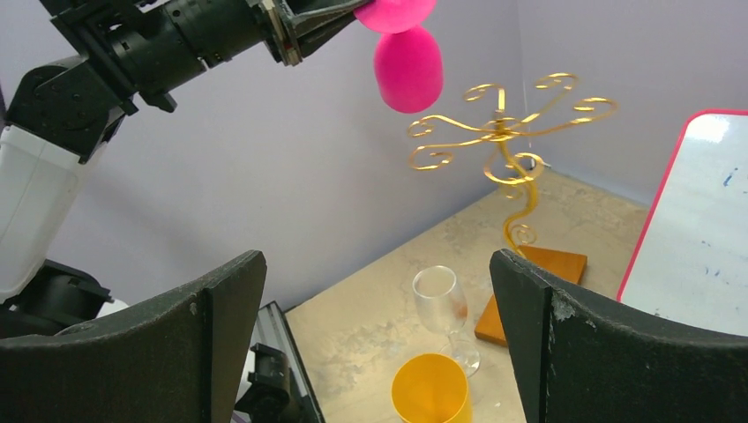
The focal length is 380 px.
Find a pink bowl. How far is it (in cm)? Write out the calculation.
Pixel: (408, 70)
Edge pixels: (376, 79), (441, 62)
Size in pixels = sqrt((441 - 376)^2 + (79 - 62)^2) = 67 px
Actual size: about 7.1 cm
Distance from the camera = focal length * actual size / size in pixels = 380 * 7.1 / 67 = 40.3 cm
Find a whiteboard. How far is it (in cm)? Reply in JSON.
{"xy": [684, 284], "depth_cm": 49.5}
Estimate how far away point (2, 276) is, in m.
0.321
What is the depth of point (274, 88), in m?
0.667
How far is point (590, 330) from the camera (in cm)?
8.0
